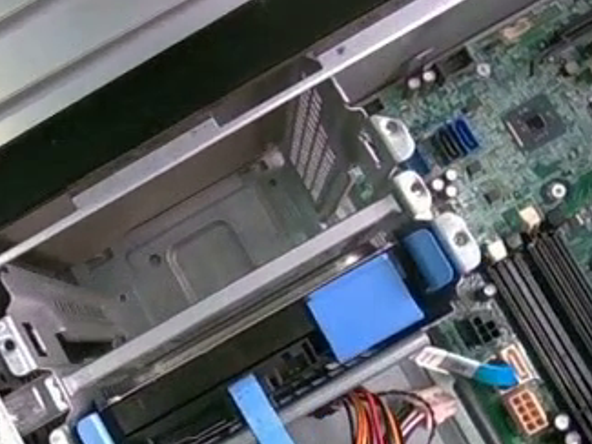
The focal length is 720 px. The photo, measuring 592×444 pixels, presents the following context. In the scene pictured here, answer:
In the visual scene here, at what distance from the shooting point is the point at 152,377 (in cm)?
20.3

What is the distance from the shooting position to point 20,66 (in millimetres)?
375

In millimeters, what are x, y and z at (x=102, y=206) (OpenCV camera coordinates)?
(-53, -4, 195)

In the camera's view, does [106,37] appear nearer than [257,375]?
No

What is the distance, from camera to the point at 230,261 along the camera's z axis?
14.20 inches

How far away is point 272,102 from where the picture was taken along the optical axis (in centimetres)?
20.2

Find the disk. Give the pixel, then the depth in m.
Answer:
[199, 390], 0.201 m

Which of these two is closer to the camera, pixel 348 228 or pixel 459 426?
pixel 348 228

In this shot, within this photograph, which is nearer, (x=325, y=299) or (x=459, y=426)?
(x=325, y=299)

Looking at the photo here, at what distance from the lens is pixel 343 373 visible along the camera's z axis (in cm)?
21.1

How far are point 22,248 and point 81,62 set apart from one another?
21.1 cm

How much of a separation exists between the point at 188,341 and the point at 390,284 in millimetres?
60

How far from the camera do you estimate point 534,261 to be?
1.142ft

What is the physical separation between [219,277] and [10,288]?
16.4 cm

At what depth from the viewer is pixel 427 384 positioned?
0.352m

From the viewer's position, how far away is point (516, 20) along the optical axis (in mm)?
370

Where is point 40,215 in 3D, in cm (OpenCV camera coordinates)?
(-7.0, -0.2, 19.1)

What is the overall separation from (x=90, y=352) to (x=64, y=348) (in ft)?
0.111
